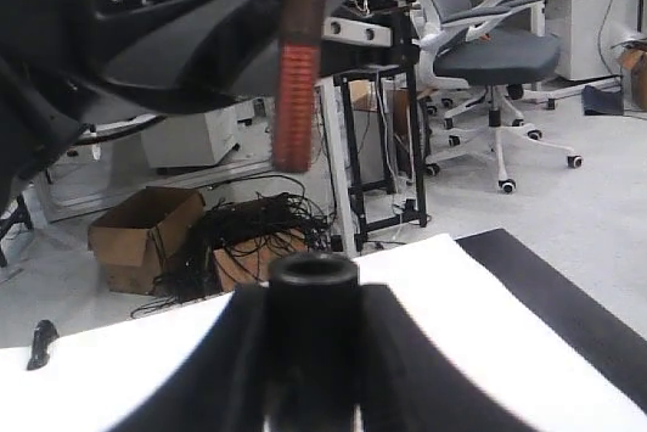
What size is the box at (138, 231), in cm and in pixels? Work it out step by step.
Actual size ≈ 41.5 cm
Edges: (107, 279), (167, 188)
Size in the image = √((167 - 107)² + (279 - 188)²) = 109 px
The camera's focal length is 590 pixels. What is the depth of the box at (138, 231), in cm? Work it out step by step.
Depth = focal length × actual size / size in the image = 590 × 41.5 / 109 = 224.6 cm
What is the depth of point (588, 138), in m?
2.985
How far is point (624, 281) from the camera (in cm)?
188.2
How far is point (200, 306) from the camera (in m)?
0.738
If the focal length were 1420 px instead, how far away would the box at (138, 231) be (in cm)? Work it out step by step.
Depth = focal length × actual size / size in the image = 1420 × 41.5 / 109 = 540.6 cm
